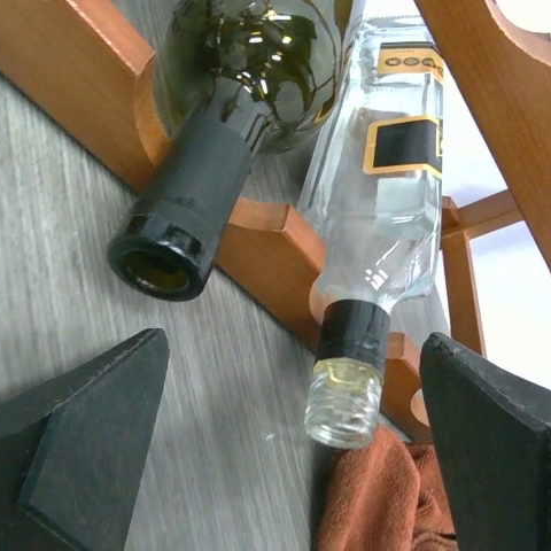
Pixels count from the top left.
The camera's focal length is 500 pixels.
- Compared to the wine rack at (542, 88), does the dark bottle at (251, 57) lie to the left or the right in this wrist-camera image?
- left
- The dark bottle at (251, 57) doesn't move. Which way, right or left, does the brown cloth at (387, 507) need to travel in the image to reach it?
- left
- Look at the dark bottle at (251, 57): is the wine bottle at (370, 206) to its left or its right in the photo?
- right
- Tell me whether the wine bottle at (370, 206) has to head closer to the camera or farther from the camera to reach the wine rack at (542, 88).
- closer
